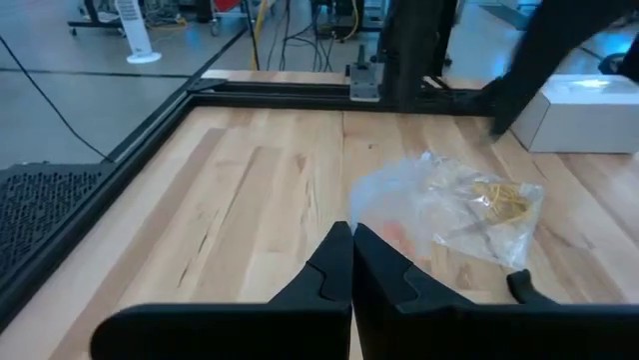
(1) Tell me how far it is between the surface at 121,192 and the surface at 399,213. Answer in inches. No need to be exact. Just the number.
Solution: 14
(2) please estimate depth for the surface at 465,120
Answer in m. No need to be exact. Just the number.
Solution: 0.55
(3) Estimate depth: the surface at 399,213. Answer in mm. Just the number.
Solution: 372
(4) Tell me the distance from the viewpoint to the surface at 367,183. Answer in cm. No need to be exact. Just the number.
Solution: 42
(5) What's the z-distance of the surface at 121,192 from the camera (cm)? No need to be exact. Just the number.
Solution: 40
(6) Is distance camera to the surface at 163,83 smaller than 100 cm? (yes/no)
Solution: no
